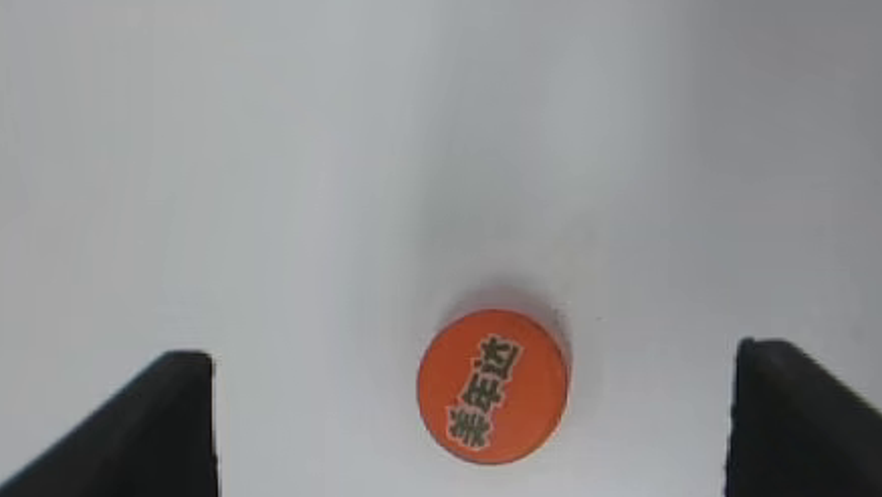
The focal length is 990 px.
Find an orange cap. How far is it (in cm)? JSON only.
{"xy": [491, 374], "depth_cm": 18.9}
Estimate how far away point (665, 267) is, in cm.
19.7
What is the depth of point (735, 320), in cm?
19.5
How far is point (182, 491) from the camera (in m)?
0.107
